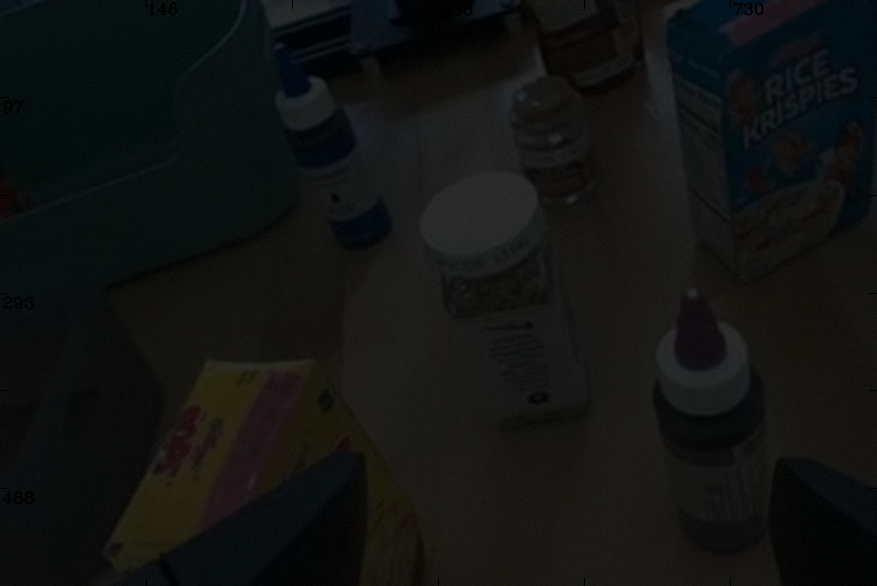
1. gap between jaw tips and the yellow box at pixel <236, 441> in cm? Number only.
16.7
